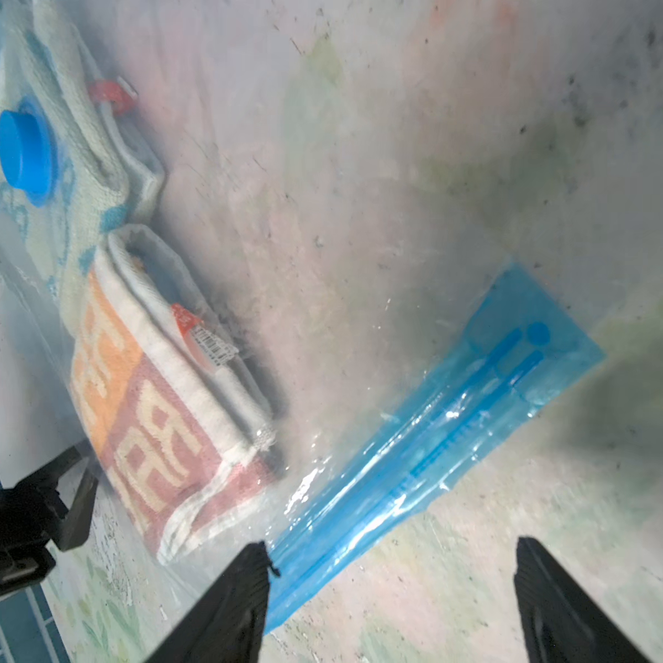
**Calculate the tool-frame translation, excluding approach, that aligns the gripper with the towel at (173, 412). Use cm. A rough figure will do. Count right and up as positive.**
[-10, -2]

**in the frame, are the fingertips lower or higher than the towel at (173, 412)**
lower

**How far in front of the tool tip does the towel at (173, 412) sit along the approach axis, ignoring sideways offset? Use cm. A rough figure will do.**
8

